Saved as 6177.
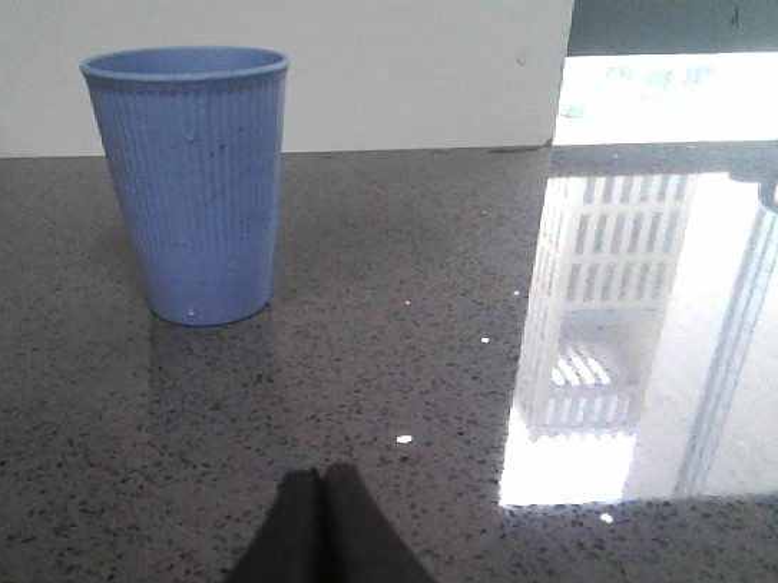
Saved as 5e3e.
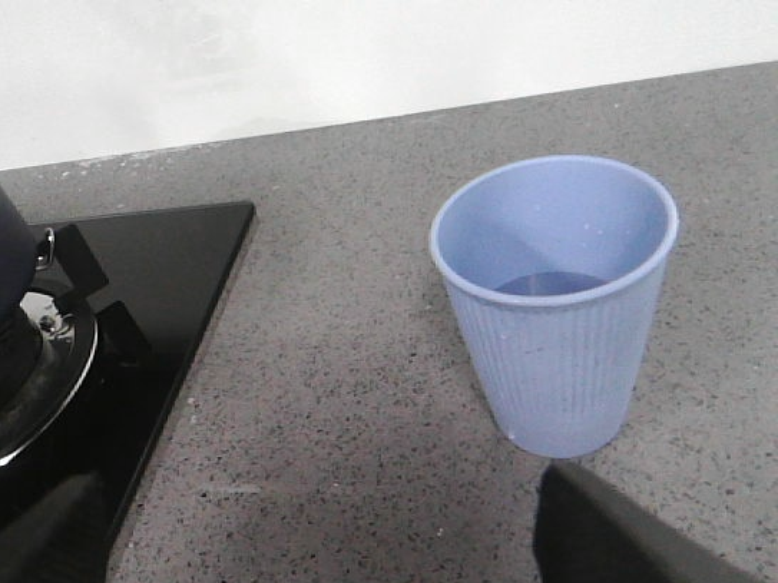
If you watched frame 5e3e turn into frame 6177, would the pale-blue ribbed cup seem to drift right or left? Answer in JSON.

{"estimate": "left"}

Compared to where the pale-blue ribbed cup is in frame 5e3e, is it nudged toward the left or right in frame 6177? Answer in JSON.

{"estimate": "left"}

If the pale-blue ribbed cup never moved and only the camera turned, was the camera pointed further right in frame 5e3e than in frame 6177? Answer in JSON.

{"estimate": "no"}

